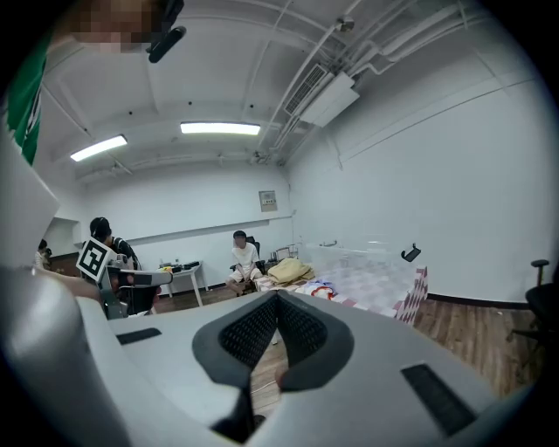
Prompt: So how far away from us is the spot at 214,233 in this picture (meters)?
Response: Maybe 2.859 m.

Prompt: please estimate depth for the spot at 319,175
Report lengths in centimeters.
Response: 255.6 cm, roughly.

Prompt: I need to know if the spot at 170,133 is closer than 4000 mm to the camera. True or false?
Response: true

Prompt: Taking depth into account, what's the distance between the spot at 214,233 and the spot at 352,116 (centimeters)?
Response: About 352.8 cm.

